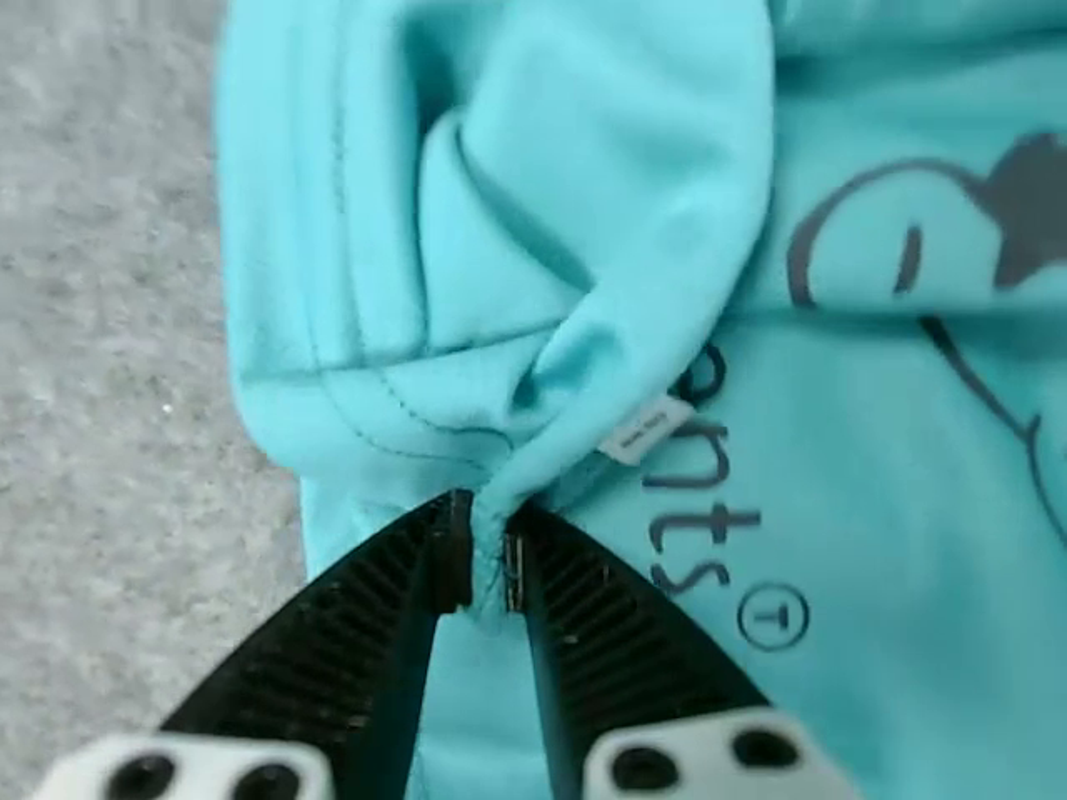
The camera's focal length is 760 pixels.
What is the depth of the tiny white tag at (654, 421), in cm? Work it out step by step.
Actual size ≈ 1.3 cm
Opposite edges: (612, 458), (679, 400)
Apparent size = √((679 − 612)² + (458 − 400)²) = 89 px
Depth = focal length × actual size / apparent size = 760 × 1.3 / 89 = 11.1 cm
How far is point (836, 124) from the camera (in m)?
0.107
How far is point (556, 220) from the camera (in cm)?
11.1
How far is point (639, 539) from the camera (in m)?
0.119
